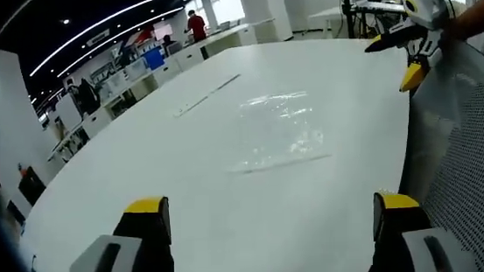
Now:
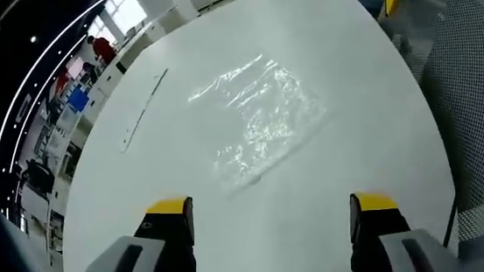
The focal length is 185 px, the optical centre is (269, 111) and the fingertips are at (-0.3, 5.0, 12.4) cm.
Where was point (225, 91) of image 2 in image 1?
[270, 108]
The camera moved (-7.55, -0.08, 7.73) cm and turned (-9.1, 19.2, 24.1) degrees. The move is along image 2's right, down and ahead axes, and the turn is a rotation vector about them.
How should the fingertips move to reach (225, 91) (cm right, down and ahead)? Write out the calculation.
In image 1: (270, 108)
Lens distortion: small
With the camera's turn undone = (270, 108) rotated by (9.1, -19.2, -24.1) degrees = (199, 91)
Disparity in x = 199 − 225 = -26 px
Pixels from centre = 199 − 269 = -70 px
Depth = (focal length × move right − pixels from centre × move ahead) ÷ disparity = (185 × (-7.55) − (-70) × 7.73) ÷ (-26) = (-1396.75 − (-541.1)) ÷ (-26) = -855.65 ÷ (-26) = 32.9 cm
Right of the camera ≈ -8.1 cm
Down from the camera ≈ -3.7 cm
Offset = (right, down, depth) − fingertips = (-8.1, -3.7, 32.9) − (-0.3, 5.0, 12.4) = (-7.8, -8.7, 20.5) cm
Is that point where the fingertips would close? no
